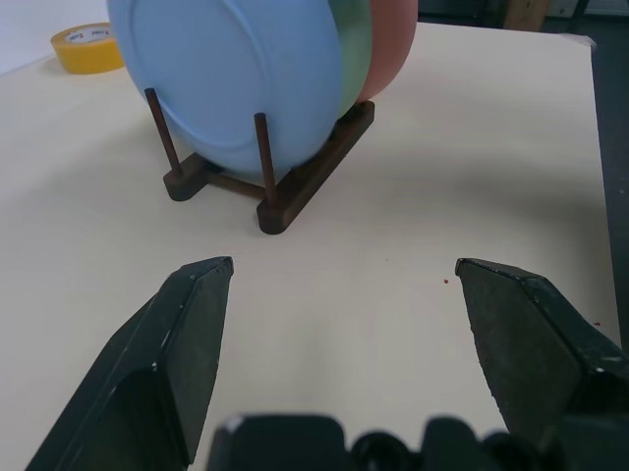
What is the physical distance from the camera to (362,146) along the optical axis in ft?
1.26

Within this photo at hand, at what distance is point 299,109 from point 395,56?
0.16 metres

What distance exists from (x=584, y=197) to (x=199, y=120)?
31.5 cm

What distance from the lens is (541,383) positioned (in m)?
0.07

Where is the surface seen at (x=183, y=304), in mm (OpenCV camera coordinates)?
(-24, 12, 70)

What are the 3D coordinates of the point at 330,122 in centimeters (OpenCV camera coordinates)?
(1.2, -7.8, 25.9)

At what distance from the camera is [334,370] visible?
0.21 meters

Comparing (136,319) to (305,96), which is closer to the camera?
(136,319)

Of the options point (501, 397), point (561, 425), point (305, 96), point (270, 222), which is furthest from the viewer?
point (270, 222)

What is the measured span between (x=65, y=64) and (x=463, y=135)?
21.78 inches

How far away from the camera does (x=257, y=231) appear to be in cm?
30.5

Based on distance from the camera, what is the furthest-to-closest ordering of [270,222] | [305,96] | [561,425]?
[270,222] > [305,96] > [561,425]

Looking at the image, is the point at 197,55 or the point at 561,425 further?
the point at 197,55

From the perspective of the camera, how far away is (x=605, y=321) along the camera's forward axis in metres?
0.23

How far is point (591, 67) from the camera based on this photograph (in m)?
0.49

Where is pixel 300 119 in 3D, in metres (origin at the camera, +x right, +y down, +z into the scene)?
(-0.008, -0.077, 0.247)

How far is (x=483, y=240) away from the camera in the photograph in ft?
0.94

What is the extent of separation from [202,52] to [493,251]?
24.0cm

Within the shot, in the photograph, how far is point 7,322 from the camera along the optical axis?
0.25m

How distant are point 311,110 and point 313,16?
5.3cm

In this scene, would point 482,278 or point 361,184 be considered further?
point 361,184

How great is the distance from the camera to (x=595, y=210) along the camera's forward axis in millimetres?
304

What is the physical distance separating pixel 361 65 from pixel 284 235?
141mm
